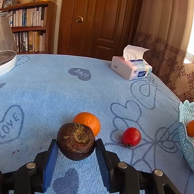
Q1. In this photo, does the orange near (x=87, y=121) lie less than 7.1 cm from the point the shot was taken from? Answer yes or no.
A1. No

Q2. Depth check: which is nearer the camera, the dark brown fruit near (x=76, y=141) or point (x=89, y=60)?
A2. That would be the dark brown fruit near (x=76, y=141).

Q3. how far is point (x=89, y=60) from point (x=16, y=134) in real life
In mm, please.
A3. ~353 mm

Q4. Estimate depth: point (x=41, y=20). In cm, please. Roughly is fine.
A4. Maybe 90 cm.

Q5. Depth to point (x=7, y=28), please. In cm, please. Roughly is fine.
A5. Looks like 23 cm.

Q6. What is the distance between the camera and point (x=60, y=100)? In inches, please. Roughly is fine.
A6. 9 in, roughly.

